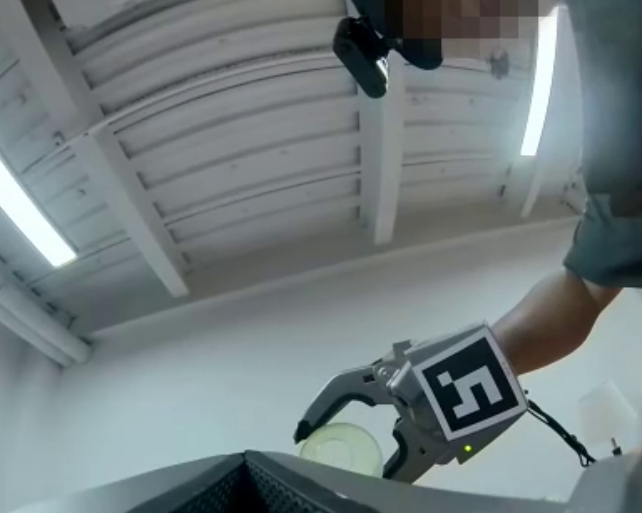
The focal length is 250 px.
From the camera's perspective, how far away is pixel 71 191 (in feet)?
3.339

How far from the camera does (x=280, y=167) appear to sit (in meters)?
1.433

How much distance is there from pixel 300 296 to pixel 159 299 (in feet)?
3.141

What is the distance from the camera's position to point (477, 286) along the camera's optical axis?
5.164 ft

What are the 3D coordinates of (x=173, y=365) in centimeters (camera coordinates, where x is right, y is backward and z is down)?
(-88.8, -125.5, 64.7)

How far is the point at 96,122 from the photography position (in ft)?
2.748

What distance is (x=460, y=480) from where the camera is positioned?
0.802 m

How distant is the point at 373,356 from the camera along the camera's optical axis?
1.268m

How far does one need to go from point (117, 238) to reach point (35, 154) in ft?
2.363

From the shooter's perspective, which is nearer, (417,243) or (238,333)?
(238,333)

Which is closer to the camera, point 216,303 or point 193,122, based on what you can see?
point 193,122

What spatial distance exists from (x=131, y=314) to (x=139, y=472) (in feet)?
3.465

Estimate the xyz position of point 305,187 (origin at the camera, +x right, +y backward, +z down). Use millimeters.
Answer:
(-86, -1553, -411)

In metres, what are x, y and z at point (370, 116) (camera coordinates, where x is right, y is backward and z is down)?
(0.268, -1.289, -0.706)

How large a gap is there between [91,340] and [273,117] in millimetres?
2014

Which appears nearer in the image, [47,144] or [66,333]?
[47,144]

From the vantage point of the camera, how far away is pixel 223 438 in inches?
37.70

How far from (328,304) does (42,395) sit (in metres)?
2.189

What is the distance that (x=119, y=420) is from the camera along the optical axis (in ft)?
3.153

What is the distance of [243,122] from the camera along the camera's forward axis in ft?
4.039

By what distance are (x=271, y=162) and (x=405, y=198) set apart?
94.2 cm
